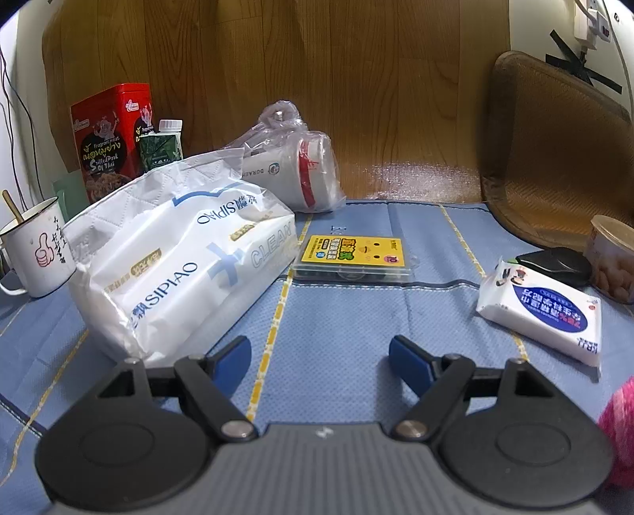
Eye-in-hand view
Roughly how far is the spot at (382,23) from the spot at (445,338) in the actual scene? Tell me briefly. Roughly 0.377 m in a straight line.
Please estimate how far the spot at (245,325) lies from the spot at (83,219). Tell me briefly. About 0.116 m, straight-line.
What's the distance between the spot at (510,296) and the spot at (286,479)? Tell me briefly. Roughly 0.184 m.
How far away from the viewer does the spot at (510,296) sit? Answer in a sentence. The spot at (510,296) sits about 0.169 m away.
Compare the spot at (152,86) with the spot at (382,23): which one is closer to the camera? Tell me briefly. Closer: the spot at (382,23)
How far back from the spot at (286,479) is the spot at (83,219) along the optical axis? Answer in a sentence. Depth difference is 0.064 m.
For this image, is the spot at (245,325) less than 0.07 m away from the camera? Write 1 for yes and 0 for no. 0
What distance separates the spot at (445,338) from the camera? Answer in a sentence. I'd say 0.162 m.
